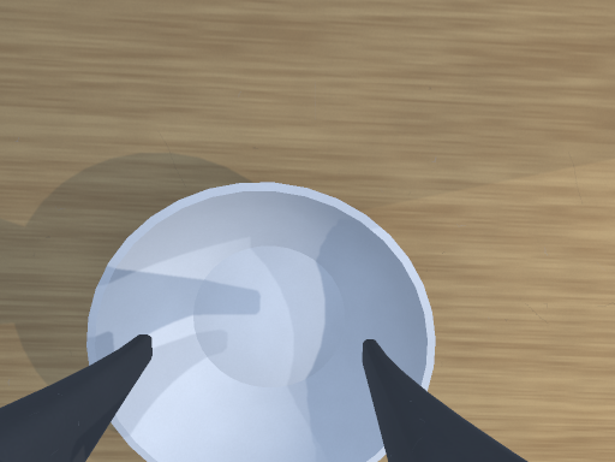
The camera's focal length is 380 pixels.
Of the point at (587, 321) and the point at (372, 5), the one nearer the lens is the point at (372, 5).
The camera sees the bowl at (260, 326) at a depth of 17.4 centimetres.
The camera sees the point at (189, 398) at a depth of 16.8 centimetres.
The distance from the bowl at (260, 326) to the point at (189, 398) is 4.4 centimetres.
The depth of the point at (584, 77) is 16.0 centimetres.
The camera is separated from the point at (487, 195) by 16.9 centimetres.
The camera is separated from the point at (601, 226) by 17.3 centimetres.
